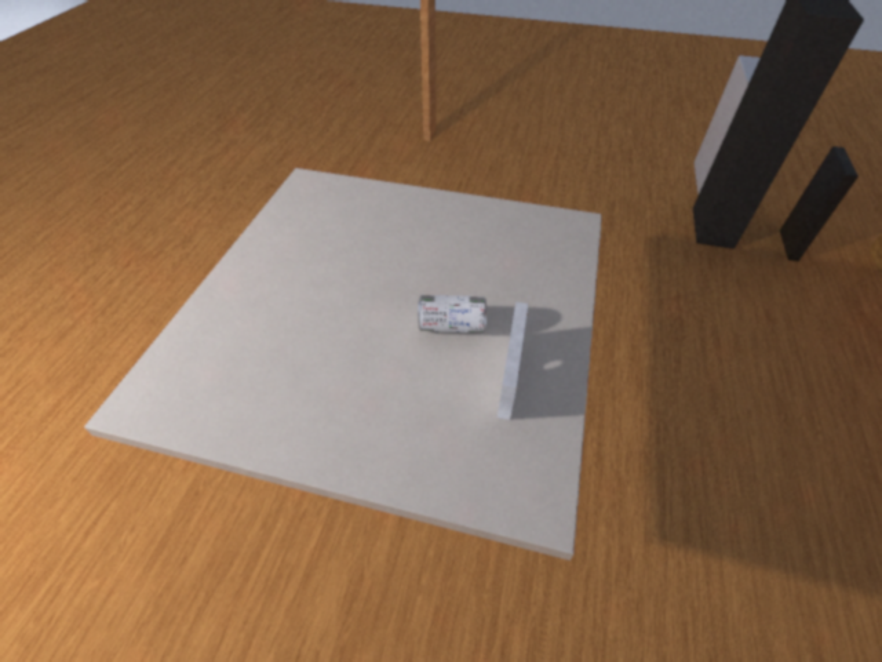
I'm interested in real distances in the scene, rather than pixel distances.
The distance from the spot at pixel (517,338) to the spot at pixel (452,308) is 141mm.
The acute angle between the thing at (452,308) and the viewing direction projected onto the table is 88°.
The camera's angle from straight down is 41°.
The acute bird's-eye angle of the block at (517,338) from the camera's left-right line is 78°.
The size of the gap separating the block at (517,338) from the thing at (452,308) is 46mm.
